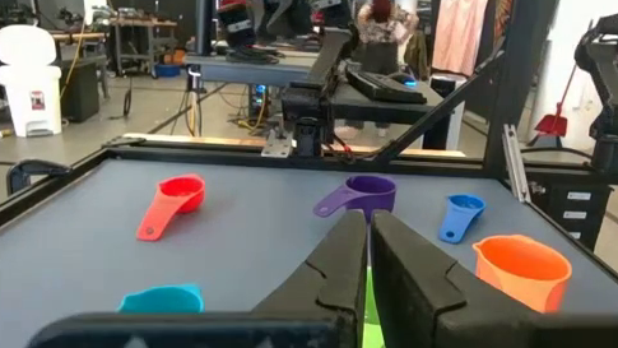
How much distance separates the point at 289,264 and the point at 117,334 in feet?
1.438

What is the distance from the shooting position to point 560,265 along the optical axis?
366mm

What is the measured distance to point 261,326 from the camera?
0.035 m

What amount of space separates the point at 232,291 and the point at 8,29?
13.534ft

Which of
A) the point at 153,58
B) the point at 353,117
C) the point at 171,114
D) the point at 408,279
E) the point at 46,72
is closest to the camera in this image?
the point at 408,279

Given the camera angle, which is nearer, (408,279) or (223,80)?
(408,279)

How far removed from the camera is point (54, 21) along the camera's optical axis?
4691mm

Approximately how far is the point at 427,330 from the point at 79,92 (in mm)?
4449

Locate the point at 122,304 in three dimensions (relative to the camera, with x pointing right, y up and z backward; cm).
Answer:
(-14.7, -10.3, -34.0)

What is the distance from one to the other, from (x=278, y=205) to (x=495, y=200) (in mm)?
357

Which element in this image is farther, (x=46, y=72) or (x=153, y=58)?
(x=153, y=58)

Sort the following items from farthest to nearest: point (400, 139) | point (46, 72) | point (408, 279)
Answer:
point (46, 72) → point (400, 139) → point (408, 279)

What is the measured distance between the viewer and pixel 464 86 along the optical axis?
721 mm

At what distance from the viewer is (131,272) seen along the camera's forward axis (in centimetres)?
43.8

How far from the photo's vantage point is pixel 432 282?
0.218 ft

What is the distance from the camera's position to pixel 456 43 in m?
4.623

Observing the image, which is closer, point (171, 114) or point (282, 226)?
point (282, 226)

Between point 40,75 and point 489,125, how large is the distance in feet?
12.633

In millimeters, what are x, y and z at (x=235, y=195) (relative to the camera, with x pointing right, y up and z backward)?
(-111, -32, -635)

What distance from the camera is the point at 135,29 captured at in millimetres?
5025

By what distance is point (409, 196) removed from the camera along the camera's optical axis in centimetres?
66.2

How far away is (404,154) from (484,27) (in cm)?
419.6

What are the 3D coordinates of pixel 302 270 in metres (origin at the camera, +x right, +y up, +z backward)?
(-0.001, -0.017, -0.072)
